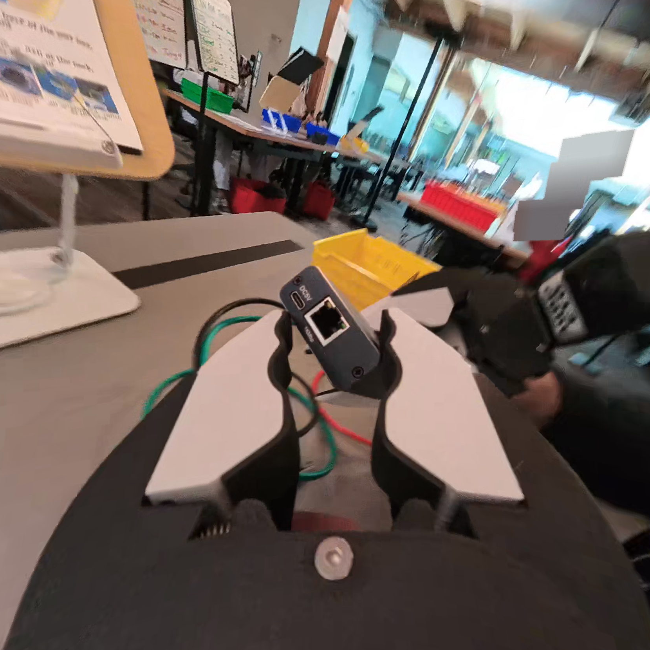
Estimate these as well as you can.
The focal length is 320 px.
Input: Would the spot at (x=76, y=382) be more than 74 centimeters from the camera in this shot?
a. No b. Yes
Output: a. No
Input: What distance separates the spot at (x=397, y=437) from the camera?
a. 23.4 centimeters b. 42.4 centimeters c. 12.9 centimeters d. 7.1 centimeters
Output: d. 7.1 centimeters
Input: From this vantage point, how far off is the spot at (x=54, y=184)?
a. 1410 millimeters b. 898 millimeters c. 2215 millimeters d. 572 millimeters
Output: c. 2215 millimeters
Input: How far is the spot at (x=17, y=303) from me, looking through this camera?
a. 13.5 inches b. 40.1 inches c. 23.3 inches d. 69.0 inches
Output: a. 13.5 inches
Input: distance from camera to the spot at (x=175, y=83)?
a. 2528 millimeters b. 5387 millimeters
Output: a. 2528 millimeters
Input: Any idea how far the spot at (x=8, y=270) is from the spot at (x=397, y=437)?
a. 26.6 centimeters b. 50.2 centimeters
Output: b. 50.2 centimeters
